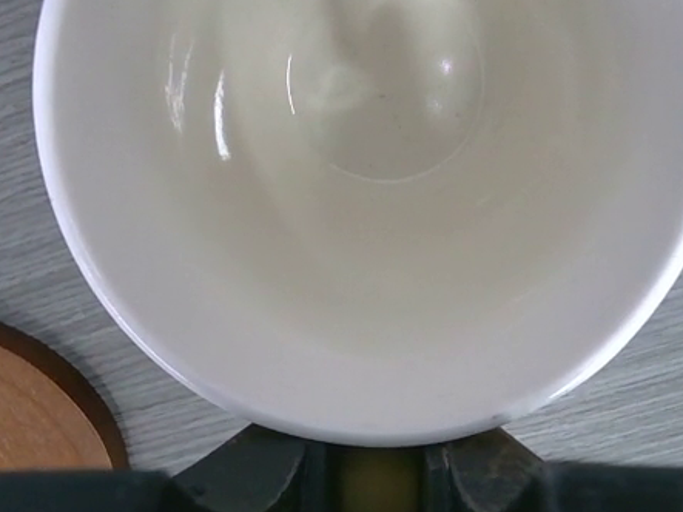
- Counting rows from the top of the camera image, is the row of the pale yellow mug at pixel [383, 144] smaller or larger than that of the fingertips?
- The row number is smaller for the pale yellow mug at pixel [383, 144].
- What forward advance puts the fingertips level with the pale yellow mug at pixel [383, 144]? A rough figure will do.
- 6 centimetres along the approach axis.
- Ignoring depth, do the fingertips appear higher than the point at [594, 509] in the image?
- Yes.
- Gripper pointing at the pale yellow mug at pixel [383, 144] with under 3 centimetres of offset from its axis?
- yes
